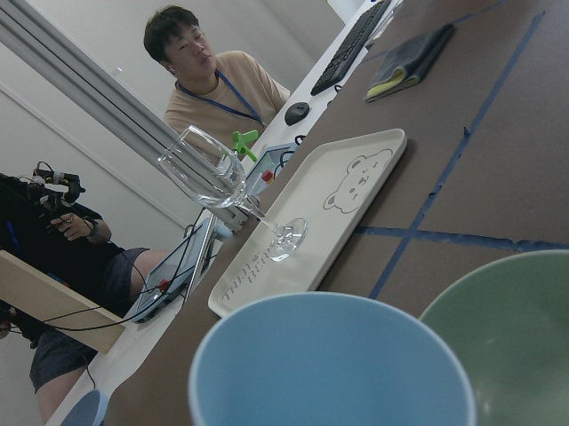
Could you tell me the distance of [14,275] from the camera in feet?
3.583

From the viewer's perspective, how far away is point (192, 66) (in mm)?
1466

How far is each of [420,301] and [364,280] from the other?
0.245 ft

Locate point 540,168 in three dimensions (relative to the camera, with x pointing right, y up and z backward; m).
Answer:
(0.203, 0.038, -0.327)

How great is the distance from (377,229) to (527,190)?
0.490 ft

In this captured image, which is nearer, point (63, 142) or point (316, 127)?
point (316, 127)

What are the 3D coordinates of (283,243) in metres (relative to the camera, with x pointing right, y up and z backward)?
(-0.002, -0.039, -0.562)

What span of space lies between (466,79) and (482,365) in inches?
14.82

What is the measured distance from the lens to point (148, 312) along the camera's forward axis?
1074mm

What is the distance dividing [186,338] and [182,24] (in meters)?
1.141

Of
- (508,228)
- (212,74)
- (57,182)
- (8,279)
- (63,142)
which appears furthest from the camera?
(63,142)

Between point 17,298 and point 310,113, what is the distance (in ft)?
3.169

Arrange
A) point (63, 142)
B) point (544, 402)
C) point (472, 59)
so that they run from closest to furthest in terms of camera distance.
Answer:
1. point (544, 402)
2. point (472, 59)
3. point (63, 142)

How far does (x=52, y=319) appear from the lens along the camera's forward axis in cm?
113.5

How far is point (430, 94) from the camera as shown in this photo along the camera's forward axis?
1.760ft

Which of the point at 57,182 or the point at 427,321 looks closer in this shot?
the point at 427,321

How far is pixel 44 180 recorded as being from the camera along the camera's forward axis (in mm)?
1183

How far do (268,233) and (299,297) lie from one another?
17.24 inches

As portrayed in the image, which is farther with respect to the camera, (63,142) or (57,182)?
(63,142)

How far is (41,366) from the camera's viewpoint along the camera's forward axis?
52.72 inches

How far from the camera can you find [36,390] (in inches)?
51.93

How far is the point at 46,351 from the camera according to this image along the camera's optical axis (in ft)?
4.486

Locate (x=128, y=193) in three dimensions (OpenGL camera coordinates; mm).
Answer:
(-923, 127, -2439)
